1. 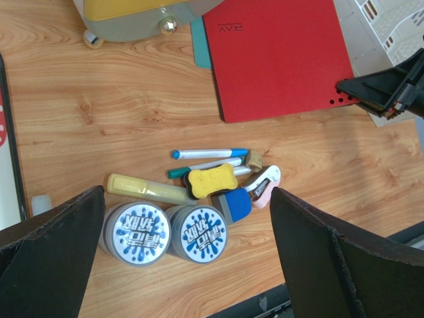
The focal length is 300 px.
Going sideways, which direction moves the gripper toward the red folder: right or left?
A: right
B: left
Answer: A: right
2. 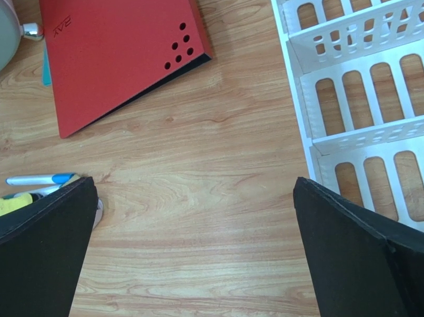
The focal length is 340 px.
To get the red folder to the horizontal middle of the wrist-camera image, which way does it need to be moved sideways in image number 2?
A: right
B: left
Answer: A: right
